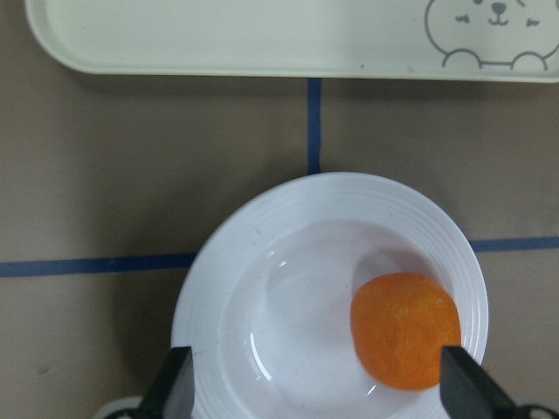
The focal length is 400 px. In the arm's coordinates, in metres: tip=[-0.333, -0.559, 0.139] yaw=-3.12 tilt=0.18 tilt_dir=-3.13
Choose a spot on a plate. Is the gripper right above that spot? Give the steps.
Plate: pixel (272, 281)
Spot straight below the gripper: (269, 275)
Offset right in the picture ≈ 0.003 m
Offset up in the picture ≈ -0.005 m
Picture right, in the arm's axes = (cos(yaw), sin(yaw)) = (cos(-3.12), sin(-3.12)) = (-1.000, -0.022)
Picture up, in the arm's axes = (-sin(yaw), cos(yaw)) = (0.022, -1.000)
Move = offset right * picture right + offset up * picture up = 0.003 * (-1.000, -0.022) + (-0.005) * (0.022, -1.000) = (-0.003, 0.005) m
Target = tip + move = (-0.333, -0.559) + (-0.003, 0.005) = (-0.336, -0.554) m
Distance to move = sqrt((-0.003)^2 + 0.005^2) = 0.006 m
Lined up (within 0.02 m)? 0.006 < 0.02, so yes
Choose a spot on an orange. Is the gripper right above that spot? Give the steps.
Orange: pixel (404, 316)
Spot straight below the gripper: (269, 275)
Offset right in the picture ≈ 0.077 m
Offset up in the picture ≈ -0.019 m
Picture right, in the arm's axes = (cos(yaw), sin(yaw)) = (cos(-3.12), sin(-3.12)) = (-1.000, -0.022)
Picture up, in the arm's axes = (-sin(yaw), cos(yaw)) = (0.022, -1.000)
Move = offset right * picture right + offset up * picture up = 0.077 * (-1.000, -0.022) + (-0.019) * (0.022, -1.000) = (-0.077, 0.017) m
Target = tip + move = (-0.333, -0.559) + (-0.077, 0.017) = (-0.410, -0.542) m
Distance to move = sqrt((-0.077)^2 + 0.017^2) = 0.079 m
Lined up (within 0.02 m)? 0.079 >= 0.02, so no
